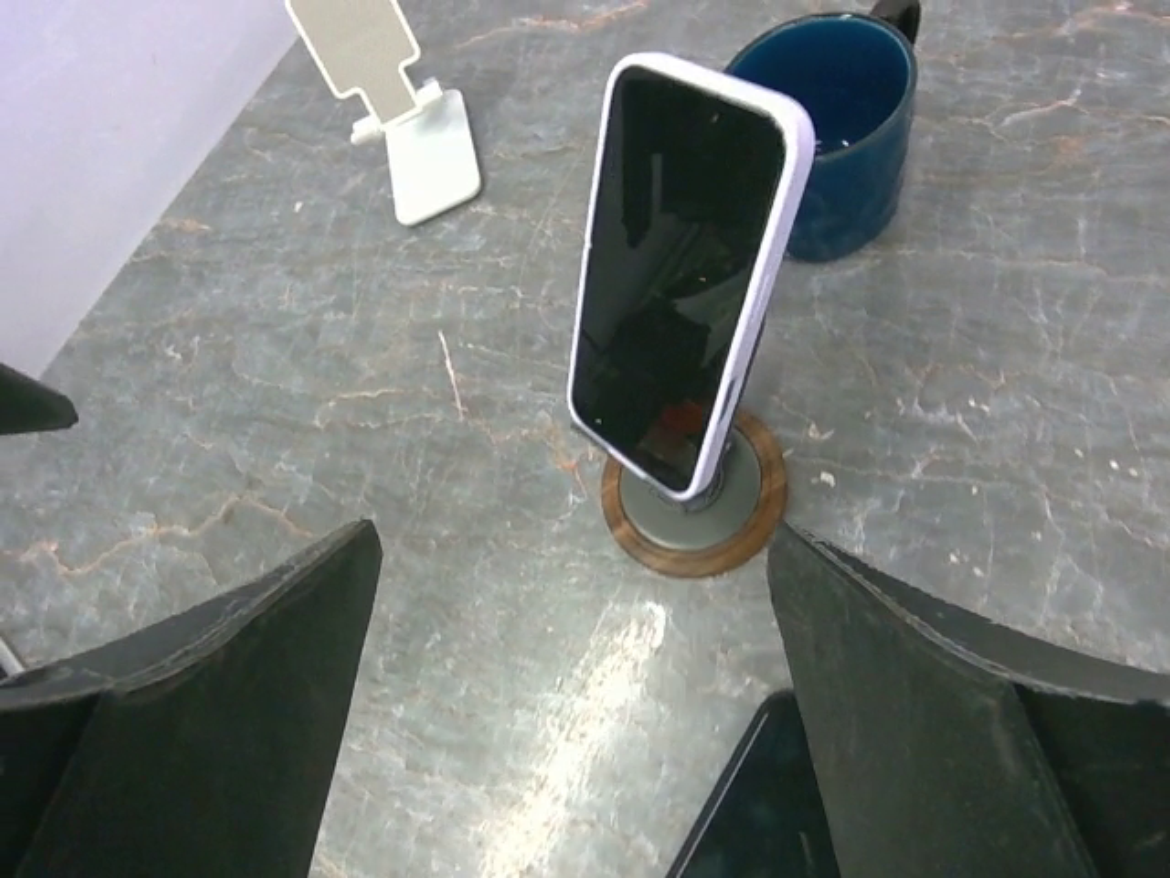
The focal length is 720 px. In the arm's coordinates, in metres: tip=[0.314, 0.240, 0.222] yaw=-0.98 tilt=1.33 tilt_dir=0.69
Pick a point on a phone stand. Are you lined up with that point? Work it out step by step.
Phone stand: pixel (708, 535)
Spot straight below the gripper: (733, 669)
Gap right in the image ≈ -0.004 m
Gap up in the image ≈ 0.060 m
Image right, in the arm's axes = (cos(yaw), sin(yaw)) = (cos(-0.98), sin(-0.98)) = (0.557, -0.830)
Image up, in the arm's axes = (-sin(yaw), cos(yaw)) = (0.830, 0.557)
Move = gap right × image right + gap up × image up = -0.004 × (0.557, -0.830) + 0.060 × (0.830, 0.557) = (0.048, 0.037) m
Goal = tip + move = (0.314, 0.240) + (0.048, 0.037) = (0.362, 0.277) m
Distance to move = √(0.048² + 0.037²) = 0.061 m
Lined up (within 0.02 m)? 0.061 ≥ 0.02, so no
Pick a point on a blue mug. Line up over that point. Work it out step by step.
Blue mug: pixel (847, 64)
Spot straight below the gripper: (733, 669)
Gap right in the image ≈ 0.094 m
Gap up in the image ≈ 0.270 m
Image right, in the arm's axes = (cos(yaw), sin(yaw)) = (cos(-0.98), sin(-0.98)) = (0.557, -0.830)
Image up, in the arm's axes = (-sin(yaw), cos(yaw)) = (0.830, 0.557)
Move = gap right × image right + gap up × image up = 0.094 × (0.557, -0.830) + 0.270 × (0.830, 0.557) = (0.276, 0.072) m
Goal = tip + move = (0.314, 0.240) + (0.276, 0.072) = (0.590, 0.312) m
Distance to move = √(0.276² + 0.072²) = 0.285 m
Lined up before the move (within 0.02 m)? 0.285 ≥ 0.02, so no
